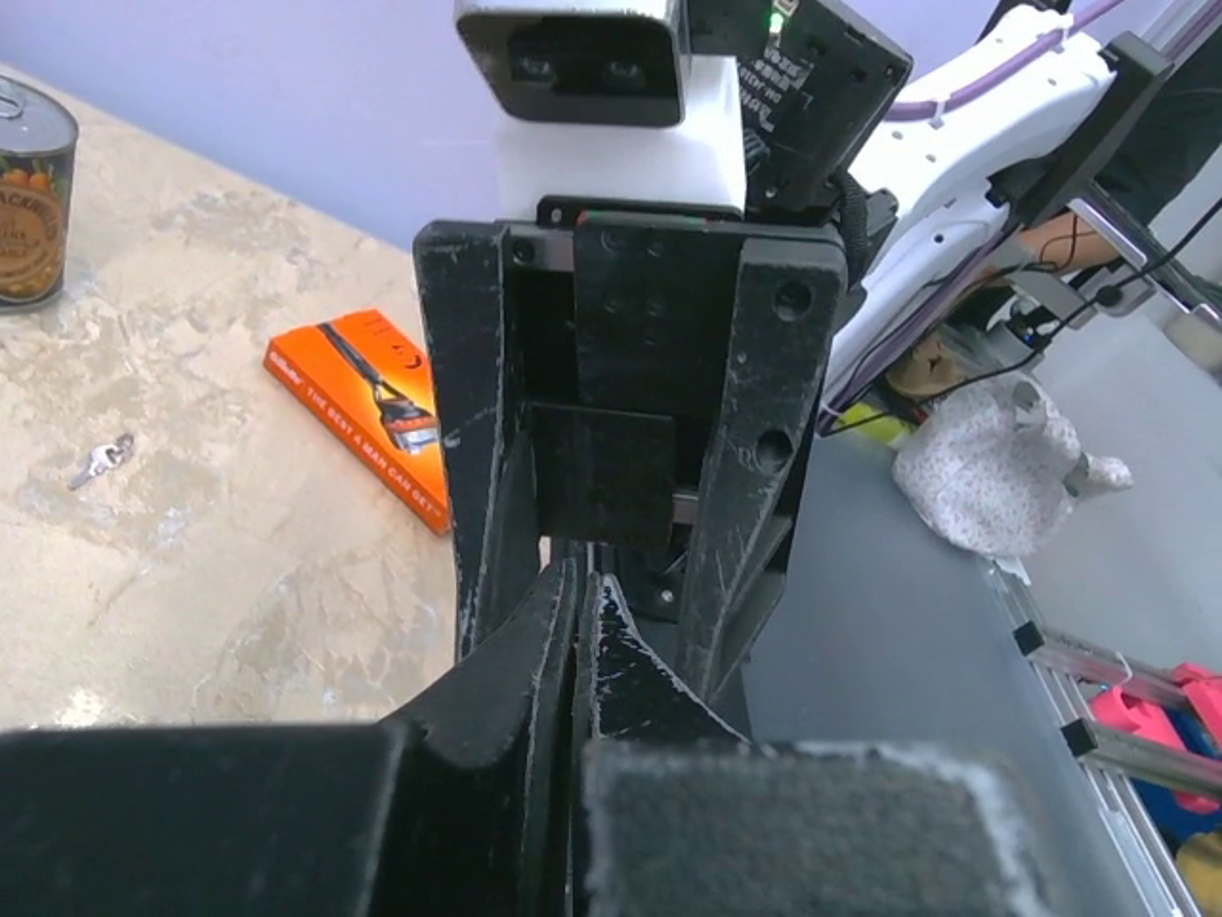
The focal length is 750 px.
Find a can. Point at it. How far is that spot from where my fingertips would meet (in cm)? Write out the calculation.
Where the fingertips would meet: pixel (581, 587), depth ≈ 14.8 cm
Can: pixel (41, 128), depth ≈ 38.8 cm
Forward = object depth - fingertip depth = 38.8 - 14.8 = 24.0 cm
Right of the fingertips ≈ -29.8 cm
Down from the fingertips ≈ -20.1 cm
Total distance = sqrt(forward^2 + right^2 + down^2) = sqrt(24.0^2 + (-29.8)^2 + (-20.1)^2) = 43.2 cm
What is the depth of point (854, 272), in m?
0.31
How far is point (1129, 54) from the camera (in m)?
0.37
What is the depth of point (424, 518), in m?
0.49
